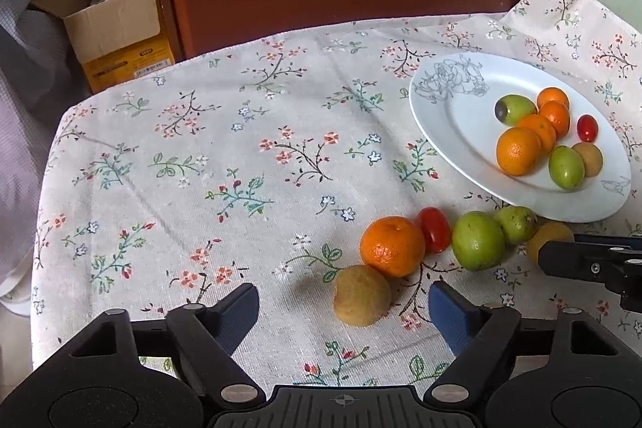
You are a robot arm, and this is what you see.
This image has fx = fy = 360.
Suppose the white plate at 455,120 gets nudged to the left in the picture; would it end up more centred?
yes
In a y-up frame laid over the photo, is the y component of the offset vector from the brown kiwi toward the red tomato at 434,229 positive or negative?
positive
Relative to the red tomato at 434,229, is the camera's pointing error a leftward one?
yes
